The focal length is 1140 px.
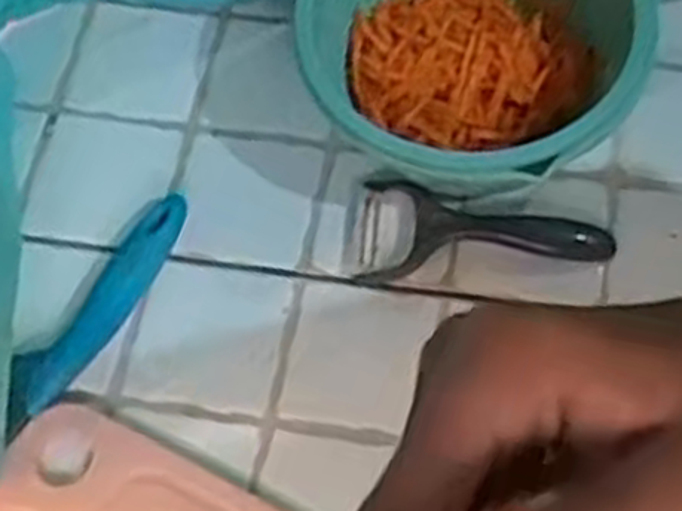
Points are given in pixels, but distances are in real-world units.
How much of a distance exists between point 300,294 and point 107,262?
0.361ft

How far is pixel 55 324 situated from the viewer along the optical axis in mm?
633

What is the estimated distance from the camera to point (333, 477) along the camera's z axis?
587mm

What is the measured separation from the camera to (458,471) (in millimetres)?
216

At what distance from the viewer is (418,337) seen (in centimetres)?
61.6

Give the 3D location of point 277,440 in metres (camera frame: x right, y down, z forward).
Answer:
(-0.032, 0.095, 0.598)

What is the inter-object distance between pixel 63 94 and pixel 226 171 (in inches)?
4.31

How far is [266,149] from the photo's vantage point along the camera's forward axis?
0.679 meters

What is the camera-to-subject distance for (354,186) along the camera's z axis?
2.136 feet

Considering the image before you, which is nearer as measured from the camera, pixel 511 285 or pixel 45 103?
pixel 511 285

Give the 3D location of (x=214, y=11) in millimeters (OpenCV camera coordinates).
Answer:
(-78, -153, 724)

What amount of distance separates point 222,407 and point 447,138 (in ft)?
0.628

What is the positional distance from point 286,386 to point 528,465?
1.271 feet

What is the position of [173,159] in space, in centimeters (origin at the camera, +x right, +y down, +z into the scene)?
(-9.8, -5.7, 68.8)

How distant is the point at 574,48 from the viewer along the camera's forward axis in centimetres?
63.9

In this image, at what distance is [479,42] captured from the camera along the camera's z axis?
63.9 centimetres

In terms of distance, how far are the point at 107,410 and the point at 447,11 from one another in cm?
29.1

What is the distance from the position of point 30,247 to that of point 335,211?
0.170 meters

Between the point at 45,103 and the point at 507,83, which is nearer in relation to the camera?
the point at 507,83

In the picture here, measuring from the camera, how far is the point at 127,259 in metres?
0.648

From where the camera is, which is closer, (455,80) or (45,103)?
(455,80)
